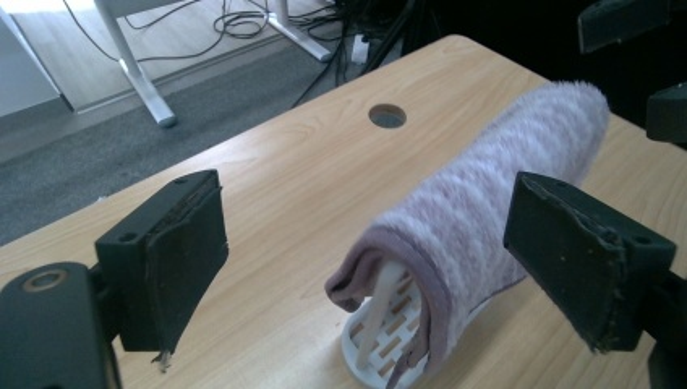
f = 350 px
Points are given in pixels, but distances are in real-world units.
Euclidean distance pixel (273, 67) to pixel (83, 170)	873 millimetres
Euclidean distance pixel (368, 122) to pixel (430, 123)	79 millimetres
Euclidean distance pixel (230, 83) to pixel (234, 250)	1371 millimetres
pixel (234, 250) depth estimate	328 millimetres
